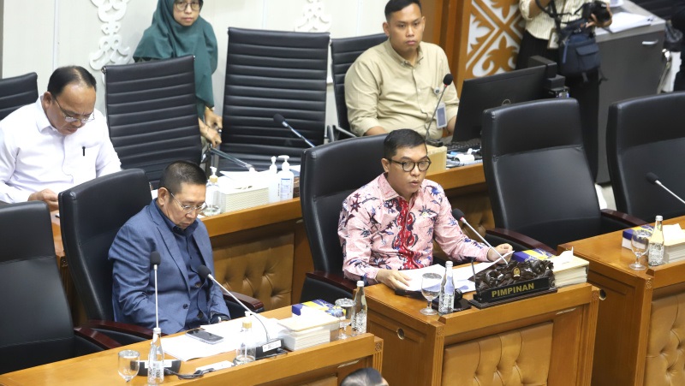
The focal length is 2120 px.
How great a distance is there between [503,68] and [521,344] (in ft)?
20.8

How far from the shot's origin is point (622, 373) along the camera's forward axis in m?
7.38

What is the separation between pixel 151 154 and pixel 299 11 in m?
2.22

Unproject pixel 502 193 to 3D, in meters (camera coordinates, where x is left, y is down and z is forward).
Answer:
(-0.62, 0.00, 8.19)

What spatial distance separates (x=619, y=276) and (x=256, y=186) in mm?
1559

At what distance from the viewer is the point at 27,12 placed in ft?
32.3

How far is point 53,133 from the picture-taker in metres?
7.91

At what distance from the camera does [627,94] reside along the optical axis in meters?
12.3

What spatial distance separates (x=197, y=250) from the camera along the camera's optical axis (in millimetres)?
6898

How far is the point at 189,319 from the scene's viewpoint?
6.78 meters

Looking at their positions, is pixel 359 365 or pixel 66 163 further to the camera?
pixel 66 163

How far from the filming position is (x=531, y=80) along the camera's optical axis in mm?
9406

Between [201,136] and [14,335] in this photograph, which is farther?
[201,136]

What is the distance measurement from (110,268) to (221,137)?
14.1 feet

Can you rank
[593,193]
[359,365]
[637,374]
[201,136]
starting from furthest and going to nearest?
[201,136]
[593,193]
[637,374]
[359,365]

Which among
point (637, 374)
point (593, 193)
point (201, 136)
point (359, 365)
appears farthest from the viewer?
point (201, 136)

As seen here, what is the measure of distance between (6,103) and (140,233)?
7.79 ft

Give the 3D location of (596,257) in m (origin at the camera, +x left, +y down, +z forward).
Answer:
(-0.89, 0.22, 7.41)

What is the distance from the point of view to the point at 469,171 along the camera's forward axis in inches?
360

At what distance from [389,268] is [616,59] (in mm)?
5029

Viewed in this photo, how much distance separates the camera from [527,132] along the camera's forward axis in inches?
329

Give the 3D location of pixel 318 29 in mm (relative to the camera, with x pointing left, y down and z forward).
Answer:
(135, -938, 12156)

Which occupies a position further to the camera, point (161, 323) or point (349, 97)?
point (349, 97)
